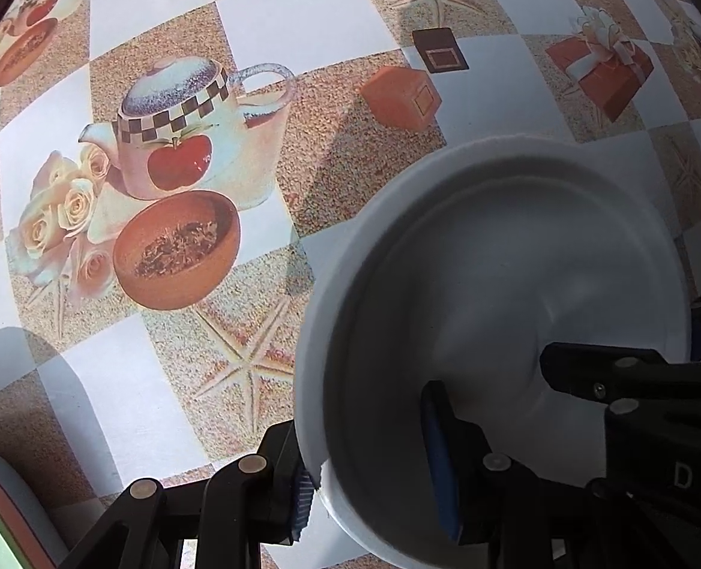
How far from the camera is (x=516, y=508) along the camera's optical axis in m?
0.060

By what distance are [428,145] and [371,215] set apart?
8.1 centimetres

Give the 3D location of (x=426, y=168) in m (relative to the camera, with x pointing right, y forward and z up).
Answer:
(0.021, 0.099, 0.033)

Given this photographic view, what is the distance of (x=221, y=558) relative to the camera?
0.050 meters

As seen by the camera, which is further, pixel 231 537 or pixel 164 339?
pixel 164 339

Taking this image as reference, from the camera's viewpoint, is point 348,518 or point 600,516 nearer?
point 600,516

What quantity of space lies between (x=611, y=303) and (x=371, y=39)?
17.0cm

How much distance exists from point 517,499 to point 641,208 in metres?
0.112

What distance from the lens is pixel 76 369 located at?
0.465 ft

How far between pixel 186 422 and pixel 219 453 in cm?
2.1

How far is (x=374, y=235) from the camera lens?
9.8cm

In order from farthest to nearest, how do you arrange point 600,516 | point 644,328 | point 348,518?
point 644,328
point 348,518
point 600,516

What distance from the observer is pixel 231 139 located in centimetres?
15.1

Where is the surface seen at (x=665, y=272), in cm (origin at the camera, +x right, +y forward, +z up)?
(12.9, 11.2, 0.7)

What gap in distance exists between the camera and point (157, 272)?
0.482 ft

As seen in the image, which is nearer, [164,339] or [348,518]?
[348,518]

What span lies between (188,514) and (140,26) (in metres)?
0.229

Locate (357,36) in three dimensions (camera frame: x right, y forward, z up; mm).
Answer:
(2, 156, 125)

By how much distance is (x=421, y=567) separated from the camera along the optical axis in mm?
88

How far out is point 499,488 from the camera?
0.068m

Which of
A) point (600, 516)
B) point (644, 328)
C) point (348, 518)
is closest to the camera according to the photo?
point (600, 516)

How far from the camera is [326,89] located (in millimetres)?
155

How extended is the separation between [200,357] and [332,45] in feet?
0.522
